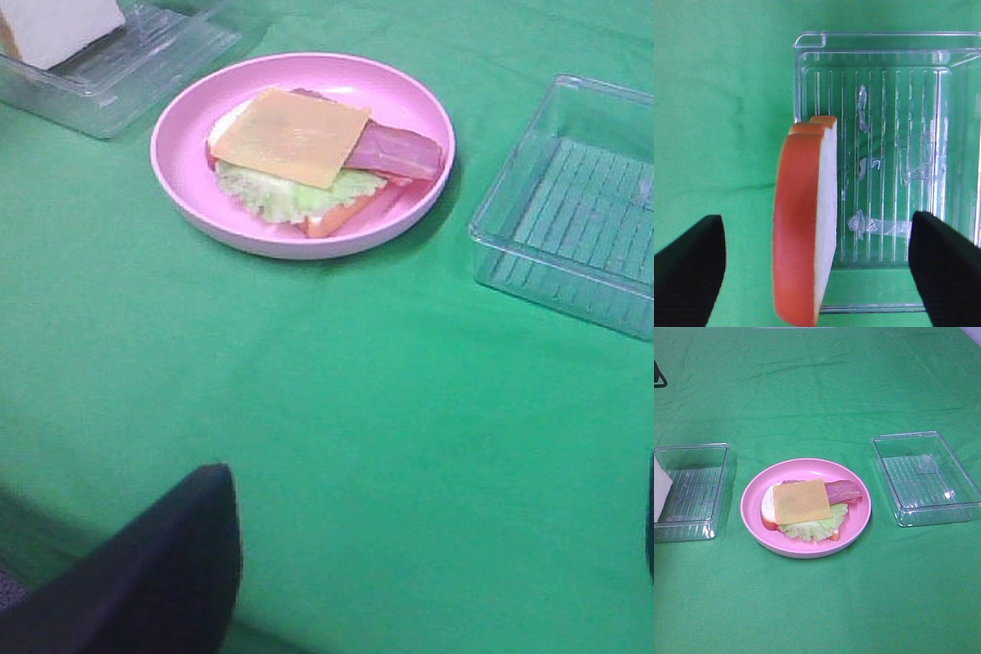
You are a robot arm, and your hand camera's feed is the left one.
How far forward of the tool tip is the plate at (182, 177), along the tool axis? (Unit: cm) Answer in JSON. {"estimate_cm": 39.0}
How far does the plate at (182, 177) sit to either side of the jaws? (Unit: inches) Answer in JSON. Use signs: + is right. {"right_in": -6.1}
